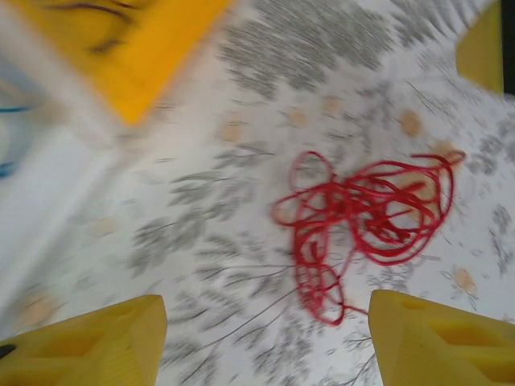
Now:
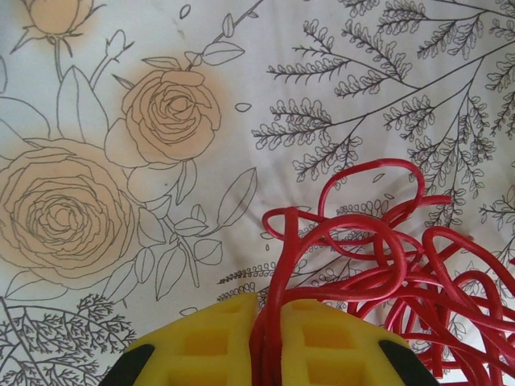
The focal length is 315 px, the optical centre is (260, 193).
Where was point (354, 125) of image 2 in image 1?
[214, 346]
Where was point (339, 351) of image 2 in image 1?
on the gripper
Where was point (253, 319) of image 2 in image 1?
on the gripper
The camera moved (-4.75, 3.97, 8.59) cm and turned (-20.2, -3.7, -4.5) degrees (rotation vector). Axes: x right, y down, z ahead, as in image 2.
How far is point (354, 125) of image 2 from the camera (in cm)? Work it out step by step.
In image 1: (214, 346)
Lens distortion: small
Corrected for the turn = (214, 346) rotated by (20.2, 3.7, 4.5) degrees = (232, 221)
Shift in x = 232 - 354 = -122 px
Pixels from centre = 232 - 260 = -28 px
Depth = (focal length · move right - pixels from centre · move ahead) / shift = (315 · (-4.75) - (-28) · 8.59) / (-122) = (-1496.25 - (-240.52)) / (-122) = -1255.73 / (-122) = 10.3 cm
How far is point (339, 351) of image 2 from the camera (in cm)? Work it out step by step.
In image 1: it moves with the camera, so can't triangulate
Estimated depth ≈ 6.0 cm
